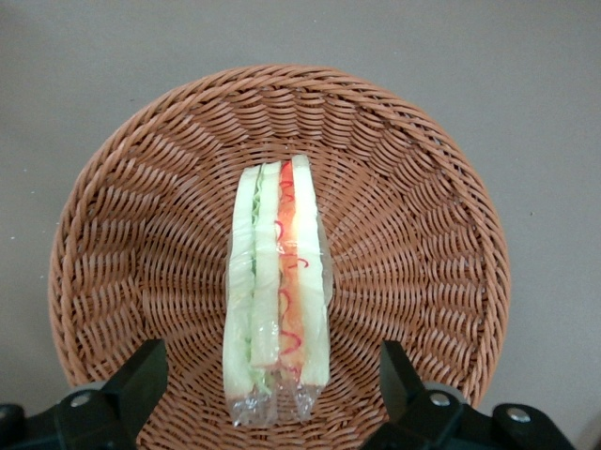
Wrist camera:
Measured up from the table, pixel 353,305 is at 0.015 metres.
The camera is 0.282 metres above the table.
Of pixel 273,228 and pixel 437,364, pixel 437,364 is lower.
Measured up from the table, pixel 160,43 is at 0.000 metres.
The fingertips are 0.122 metres off the table.
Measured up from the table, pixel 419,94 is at 0.000 metres.
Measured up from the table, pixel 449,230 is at 0.037 metres.
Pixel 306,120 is 0.030 metres above the table.
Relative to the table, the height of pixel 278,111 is 0.035 metres.
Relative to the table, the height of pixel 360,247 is 0.017 metres.
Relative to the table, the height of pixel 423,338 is 0.018 metres.
